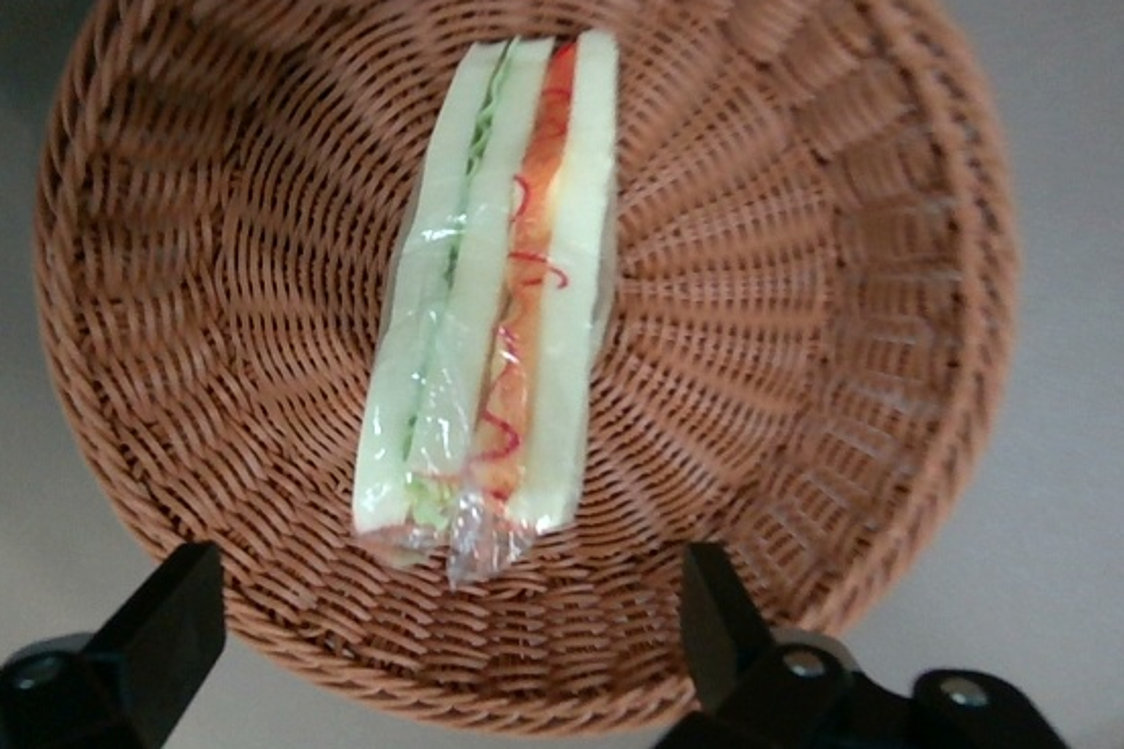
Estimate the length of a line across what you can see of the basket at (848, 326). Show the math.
Real size ≈ 29.2 cm
Opposite edges: (37, 274), (1015, 274)
Apparent size = 1015 − 37 = 978 px
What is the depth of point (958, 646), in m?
0.310
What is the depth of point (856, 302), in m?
0.261
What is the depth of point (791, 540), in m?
0.267
